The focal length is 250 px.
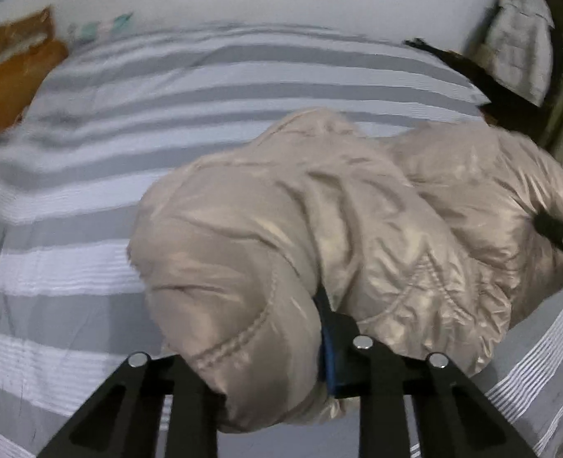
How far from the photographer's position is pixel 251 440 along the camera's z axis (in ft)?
0.56

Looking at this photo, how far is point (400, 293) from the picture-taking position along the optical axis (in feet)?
0.39

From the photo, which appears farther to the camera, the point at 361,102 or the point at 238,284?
the point at 361,102

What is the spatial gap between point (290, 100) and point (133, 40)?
0.77 meters

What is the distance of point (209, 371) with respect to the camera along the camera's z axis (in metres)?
0.07

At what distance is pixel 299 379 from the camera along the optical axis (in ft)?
0.27

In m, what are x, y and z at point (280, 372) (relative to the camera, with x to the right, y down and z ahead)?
(-0.001, 0.049, 0.076)

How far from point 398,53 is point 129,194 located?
115.7cm

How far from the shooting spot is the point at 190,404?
5.3 centimetres

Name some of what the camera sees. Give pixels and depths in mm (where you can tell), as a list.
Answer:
- pale garment [522, 39]
- shiny beige quilted puffer jacket [328, 220]: 129 mm

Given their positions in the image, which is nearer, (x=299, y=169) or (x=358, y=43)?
(x=299, y=169)

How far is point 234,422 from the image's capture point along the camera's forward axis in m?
0.07

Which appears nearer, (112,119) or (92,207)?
(92,207)

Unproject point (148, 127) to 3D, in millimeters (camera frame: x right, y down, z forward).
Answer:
(-346, -260, 555)

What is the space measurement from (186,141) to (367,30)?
4.694 ft

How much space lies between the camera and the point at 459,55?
1219mm

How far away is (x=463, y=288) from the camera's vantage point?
12.4cm
